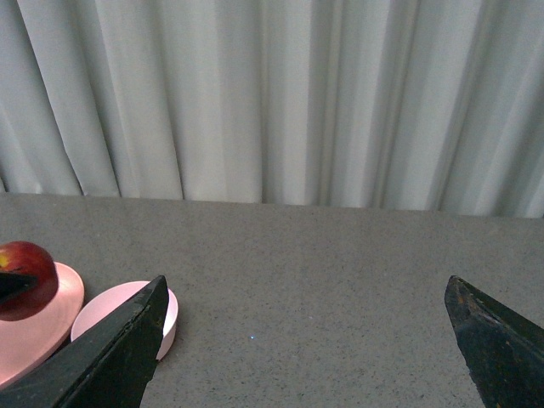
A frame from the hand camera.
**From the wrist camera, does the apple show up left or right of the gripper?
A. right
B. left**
B

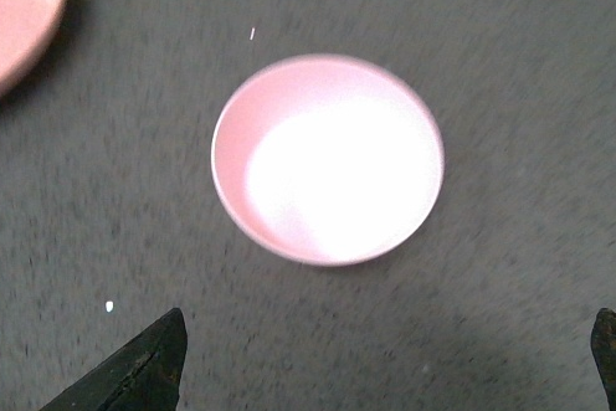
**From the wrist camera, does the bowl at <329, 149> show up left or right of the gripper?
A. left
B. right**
A

